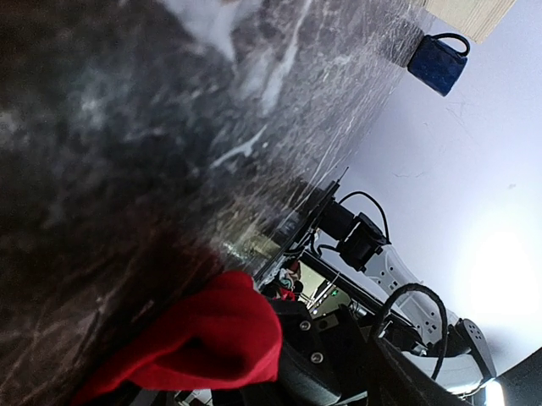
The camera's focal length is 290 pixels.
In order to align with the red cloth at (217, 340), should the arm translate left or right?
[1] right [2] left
[2]
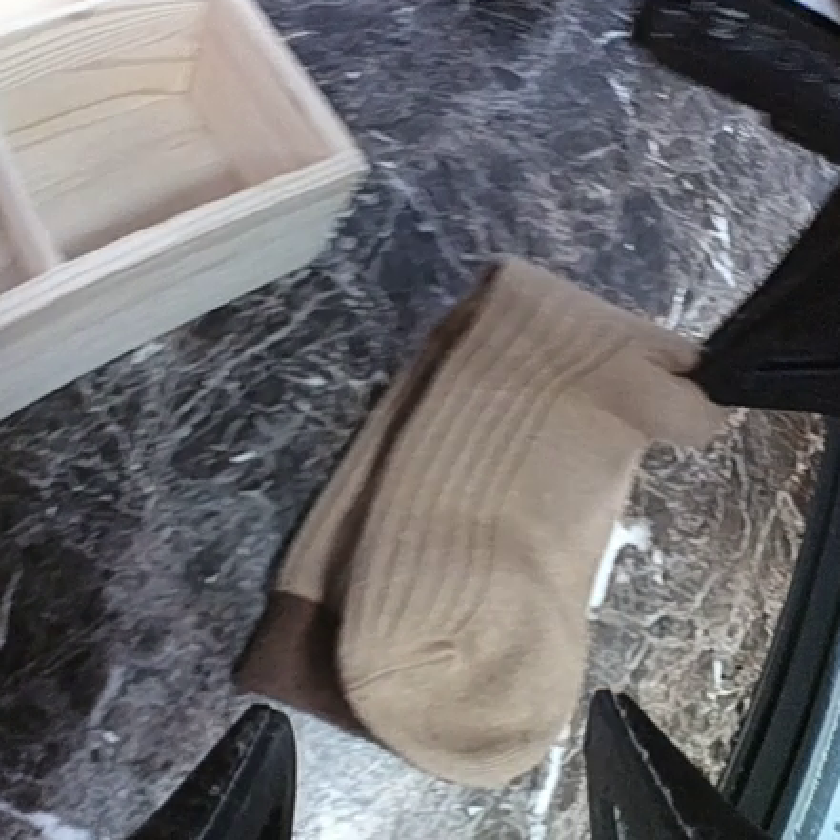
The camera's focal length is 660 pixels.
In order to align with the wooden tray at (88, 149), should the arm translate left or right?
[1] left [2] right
[1]
